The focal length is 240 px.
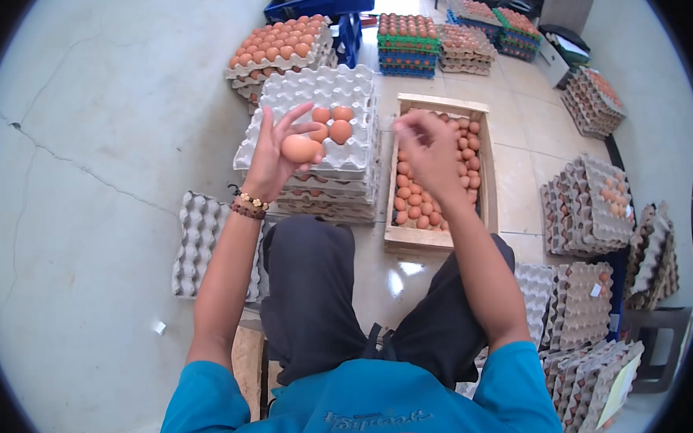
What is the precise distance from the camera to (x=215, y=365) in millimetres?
226

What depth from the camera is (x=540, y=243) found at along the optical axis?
0.751 meters

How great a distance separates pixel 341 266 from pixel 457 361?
276 mm

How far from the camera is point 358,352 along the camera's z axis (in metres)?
0.419

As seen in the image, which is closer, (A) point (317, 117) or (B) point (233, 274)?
(B) point (233, 274)

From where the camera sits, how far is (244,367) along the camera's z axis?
1.910 ft

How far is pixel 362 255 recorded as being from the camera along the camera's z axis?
2.691 feet

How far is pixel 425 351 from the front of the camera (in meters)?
0.381

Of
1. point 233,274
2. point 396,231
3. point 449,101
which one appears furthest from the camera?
point 449,101

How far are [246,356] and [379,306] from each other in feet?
1.511

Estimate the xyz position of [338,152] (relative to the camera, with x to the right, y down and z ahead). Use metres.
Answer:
(-0.016, -0.130, 0.481)

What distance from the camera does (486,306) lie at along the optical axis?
280 mm

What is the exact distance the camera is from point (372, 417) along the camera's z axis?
0.222m

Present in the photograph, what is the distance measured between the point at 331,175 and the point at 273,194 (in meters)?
0.197

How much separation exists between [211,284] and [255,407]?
0.558 m

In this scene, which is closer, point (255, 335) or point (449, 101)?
point (255, 335)

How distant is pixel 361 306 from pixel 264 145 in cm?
63.7

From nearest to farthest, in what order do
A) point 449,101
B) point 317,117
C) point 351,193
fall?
point 317,117 < point 351,193 < point 449,101

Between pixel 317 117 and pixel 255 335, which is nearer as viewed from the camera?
pixel 317 117

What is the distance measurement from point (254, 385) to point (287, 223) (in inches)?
22.22

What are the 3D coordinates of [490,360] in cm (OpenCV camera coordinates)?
(19.8, 19.7, 24.4)

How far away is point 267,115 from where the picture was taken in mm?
285

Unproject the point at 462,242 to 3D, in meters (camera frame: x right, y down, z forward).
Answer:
(0.157, 0.035, 0.299)
